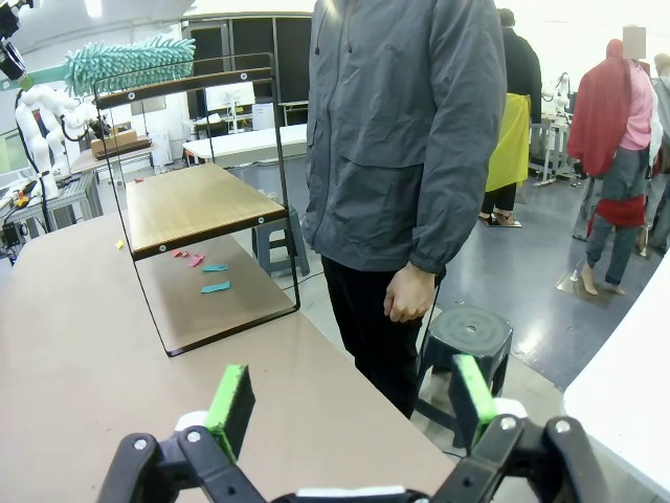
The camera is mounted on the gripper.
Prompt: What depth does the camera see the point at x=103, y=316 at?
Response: Maybe 56 centimeters.

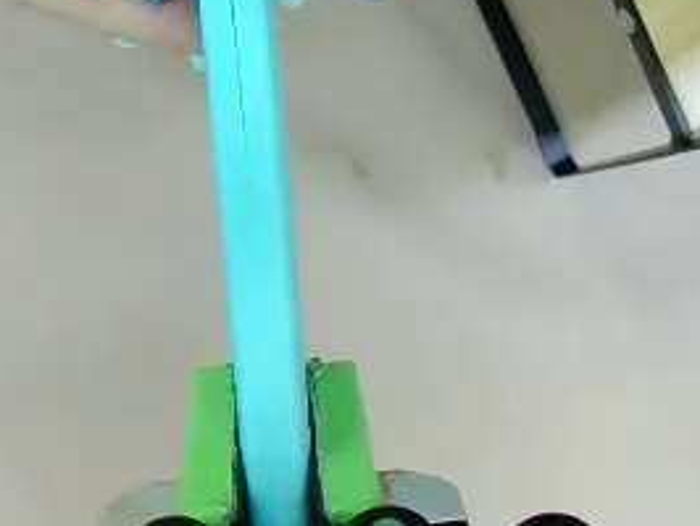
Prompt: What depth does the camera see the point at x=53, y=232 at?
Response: Maybe 40 centimeters.

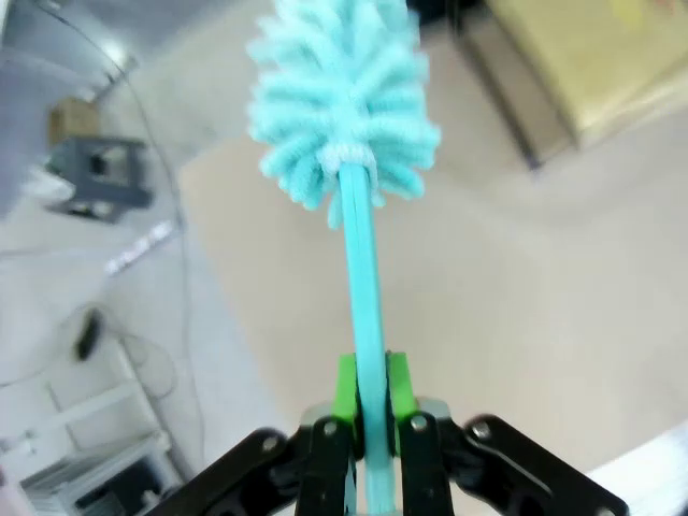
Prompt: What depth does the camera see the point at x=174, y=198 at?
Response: Maybe 153 centimeters.

